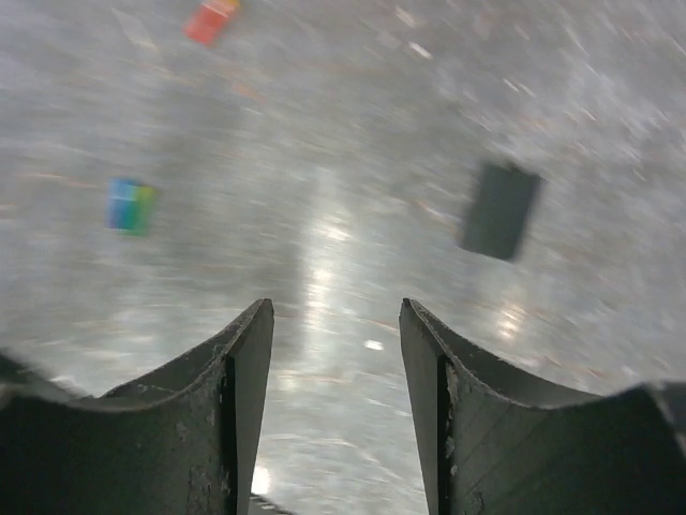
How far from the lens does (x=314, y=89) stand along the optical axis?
0.990ft

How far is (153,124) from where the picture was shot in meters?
0.343

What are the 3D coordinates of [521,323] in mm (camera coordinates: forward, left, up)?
(267, -115, -42)

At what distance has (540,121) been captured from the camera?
0.852ft

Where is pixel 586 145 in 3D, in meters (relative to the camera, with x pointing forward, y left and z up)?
(0.253, -0.149, 0.069)

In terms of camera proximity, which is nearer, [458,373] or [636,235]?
[458,373]

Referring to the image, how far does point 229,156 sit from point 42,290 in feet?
0.754

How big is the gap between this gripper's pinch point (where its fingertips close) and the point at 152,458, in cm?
9.8

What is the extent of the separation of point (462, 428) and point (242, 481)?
2.23 inches

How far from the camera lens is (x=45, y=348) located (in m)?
0.388

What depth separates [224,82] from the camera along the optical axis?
323mm

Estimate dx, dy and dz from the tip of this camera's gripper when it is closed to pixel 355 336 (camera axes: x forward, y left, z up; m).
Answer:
(0.150, -0.012, -0.037)

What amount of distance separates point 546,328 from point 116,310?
0.339 metres

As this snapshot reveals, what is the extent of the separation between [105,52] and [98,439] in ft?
1.334

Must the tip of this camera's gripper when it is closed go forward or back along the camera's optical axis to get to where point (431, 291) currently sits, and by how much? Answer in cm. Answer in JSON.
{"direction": "forward", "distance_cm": 13.4}

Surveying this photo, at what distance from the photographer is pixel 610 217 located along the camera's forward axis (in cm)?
25.0

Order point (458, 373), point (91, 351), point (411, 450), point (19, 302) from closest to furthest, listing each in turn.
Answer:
point (458, 373) → point (411, 450) → point (91, 351) → point (19, 302)

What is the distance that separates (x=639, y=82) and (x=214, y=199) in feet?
0.961

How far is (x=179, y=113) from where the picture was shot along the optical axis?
1.101ft

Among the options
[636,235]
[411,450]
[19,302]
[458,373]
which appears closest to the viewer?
[458,373]

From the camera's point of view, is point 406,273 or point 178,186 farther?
point 178,186

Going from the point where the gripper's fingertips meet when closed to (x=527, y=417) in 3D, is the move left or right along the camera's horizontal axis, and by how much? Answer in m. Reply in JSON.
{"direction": "right", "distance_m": 0.024}

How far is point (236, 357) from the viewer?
9.4 centimetres

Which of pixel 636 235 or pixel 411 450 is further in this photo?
pixel 411 450

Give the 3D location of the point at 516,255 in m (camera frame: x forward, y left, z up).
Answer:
(0.265, -0.111, 0.001)

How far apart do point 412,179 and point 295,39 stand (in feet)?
0.447

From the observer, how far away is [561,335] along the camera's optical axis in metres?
0.260
